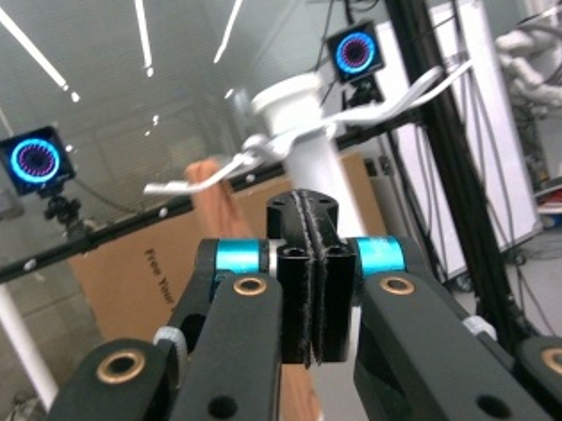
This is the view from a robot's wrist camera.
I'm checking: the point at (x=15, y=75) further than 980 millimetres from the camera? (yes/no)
Yes
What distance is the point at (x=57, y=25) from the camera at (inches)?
88.2 inches
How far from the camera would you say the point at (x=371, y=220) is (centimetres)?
193.6 centimetres
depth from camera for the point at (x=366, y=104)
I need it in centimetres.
111.3 centimetres
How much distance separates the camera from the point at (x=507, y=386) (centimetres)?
4.9 centimetres
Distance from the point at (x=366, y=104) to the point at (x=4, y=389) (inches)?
102.6 inches
